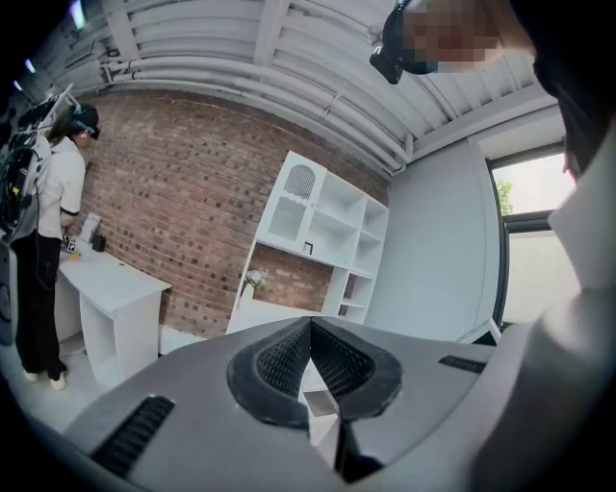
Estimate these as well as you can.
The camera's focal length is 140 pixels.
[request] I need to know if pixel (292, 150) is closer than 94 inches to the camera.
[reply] Yes
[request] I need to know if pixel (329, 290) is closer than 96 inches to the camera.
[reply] Yes
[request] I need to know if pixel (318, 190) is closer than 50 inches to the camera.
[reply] Yes
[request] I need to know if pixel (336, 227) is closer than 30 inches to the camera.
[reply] No
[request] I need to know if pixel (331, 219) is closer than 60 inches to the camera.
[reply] Yes
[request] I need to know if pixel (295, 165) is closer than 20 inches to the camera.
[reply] No
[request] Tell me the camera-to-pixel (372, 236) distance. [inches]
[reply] 43.9 inches
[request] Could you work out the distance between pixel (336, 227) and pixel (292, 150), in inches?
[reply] 32.5 inches
